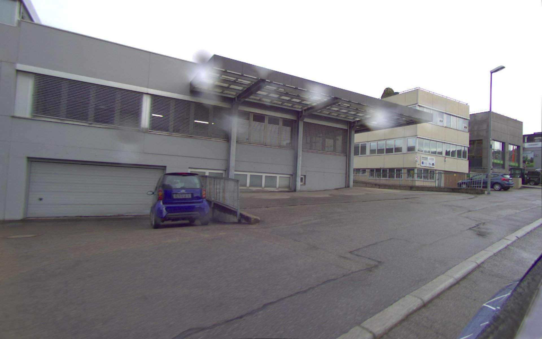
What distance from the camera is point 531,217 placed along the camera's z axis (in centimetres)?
869

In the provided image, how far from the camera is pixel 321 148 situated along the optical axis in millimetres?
19025

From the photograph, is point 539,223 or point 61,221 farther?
point 61,221

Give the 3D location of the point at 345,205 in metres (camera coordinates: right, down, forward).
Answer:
(3.03, 1.46, 10.82)

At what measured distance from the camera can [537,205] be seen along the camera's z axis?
11953mm

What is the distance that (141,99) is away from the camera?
13785mm

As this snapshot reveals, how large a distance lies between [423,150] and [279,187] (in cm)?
2420

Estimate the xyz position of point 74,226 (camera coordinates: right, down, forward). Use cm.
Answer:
(-674, 204, 980)

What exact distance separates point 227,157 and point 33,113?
10.2 meters

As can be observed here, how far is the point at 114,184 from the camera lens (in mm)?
13305

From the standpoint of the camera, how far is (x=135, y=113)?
44.4 ft

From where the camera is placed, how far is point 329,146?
63.5ft

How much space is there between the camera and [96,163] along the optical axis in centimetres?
1290

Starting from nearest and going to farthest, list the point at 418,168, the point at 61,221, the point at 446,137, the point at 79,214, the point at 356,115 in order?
the point at 61,221 → the point at 79,214 → the point at 356,115 → the point at 418,168 → the point at 446,137

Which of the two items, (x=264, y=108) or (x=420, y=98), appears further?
(x=420, y=98)

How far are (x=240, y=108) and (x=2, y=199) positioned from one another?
36.8 feet

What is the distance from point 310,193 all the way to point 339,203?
16.1 feet

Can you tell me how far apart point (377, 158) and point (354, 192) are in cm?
1797

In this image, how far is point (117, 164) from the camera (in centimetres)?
1332

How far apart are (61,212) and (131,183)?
302 cm

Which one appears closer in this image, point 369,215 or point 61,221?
point 369,215

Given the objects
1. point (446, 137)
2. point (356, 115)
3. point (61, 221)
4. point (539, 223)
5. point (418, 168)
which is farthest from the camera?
point (446, 137)

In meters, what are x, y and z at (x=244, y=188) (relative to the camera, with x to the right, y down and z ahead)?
(-1.36, 1.25, 16.35)
